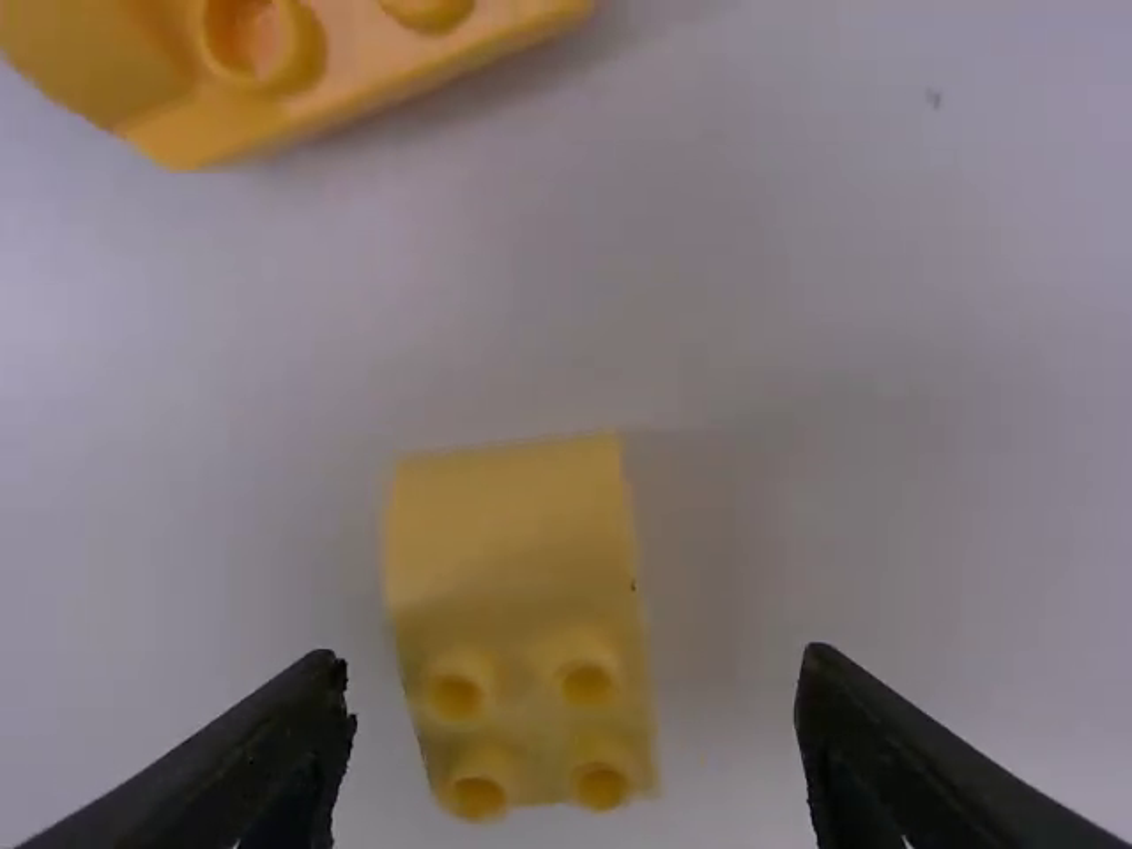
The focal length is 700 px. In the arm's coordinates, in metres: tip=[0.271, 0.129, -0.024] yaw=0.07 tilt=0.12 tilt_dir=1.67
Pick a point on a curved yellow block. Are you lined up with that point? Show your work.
Curved yellow block: pixel (515, 550)
Spot straight below the gripper: (573, 687)
Offset right in the picture ≈ -0.006 m
Offset up in the picture ≈ 0.025 m
Picture right, in the arm's axes = (cos(yaw), sin(yaw)) = (cos(0.07), sin(0.07)) = (0.998, 0.070)
Picture up, in the arm's axes = (-sin(yaw), cos(yaw)) = (-0.070, 0.998)
Move = offset right * picture right + offset up * picture up = -0.006 * (0.998, 0.070) + 0.025 * (-0.070, 0.998) = (-0.008, 0.025) m
Target = tip + move = (0.271, 0.129) + (-0.008, 0.025) = (0.263, 0.154) m
Distance to move = sqrt((-0.008)^2 + 0.025^2) = 0.026 m
Lined up (within 0.02 m)? 0.026 >= 0.02, so no
